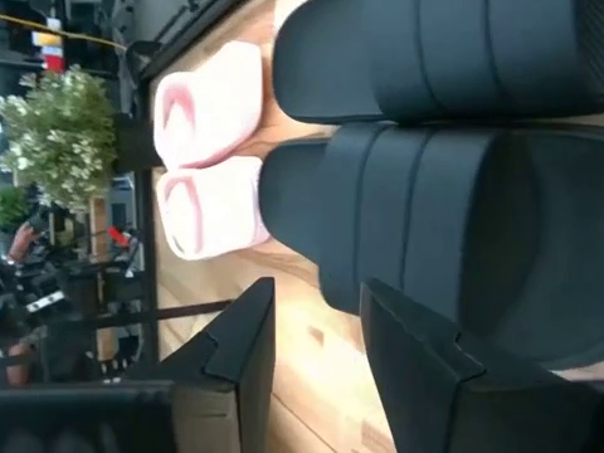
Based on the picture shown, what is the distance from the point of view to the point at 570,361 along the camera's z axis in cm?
15.3

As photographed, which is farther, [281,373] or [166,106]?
[166,106]

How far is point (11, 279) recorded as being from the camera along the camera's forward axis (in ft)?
1.767

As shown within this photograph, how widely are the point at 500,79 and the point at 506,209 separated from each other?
1.84 inches

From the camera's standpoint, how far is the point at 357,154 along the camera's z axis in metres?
0.169

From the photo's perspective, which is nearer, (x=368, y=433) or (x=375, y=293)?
(x=375, y=293)

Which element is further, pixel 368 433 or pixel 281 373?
pixel 281 373

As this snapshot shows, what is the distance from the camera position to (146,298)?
739 mm

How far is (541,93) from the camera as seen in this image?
0.129 meters

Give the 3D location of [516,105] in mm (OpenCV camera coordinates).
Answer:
(71, -40, 137)

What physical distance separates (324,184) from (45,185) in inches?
18.83

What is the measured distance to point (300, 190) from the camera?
0.866 ft

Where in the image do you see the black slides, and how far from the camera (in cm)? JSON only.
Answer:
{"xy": [480, 227], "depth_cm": 14.8}

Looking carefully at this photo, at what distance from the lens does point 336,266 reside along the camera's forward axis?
0.603 ft

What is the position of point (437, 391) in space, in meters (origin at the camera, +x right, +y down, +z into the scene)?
(0.021, 0.026, 0.065)

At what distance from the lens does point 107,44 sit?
12.275 feet

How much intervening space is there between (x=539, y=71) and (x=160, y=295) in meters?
0.703

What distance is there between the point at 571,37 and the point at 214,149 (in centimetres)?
32.5
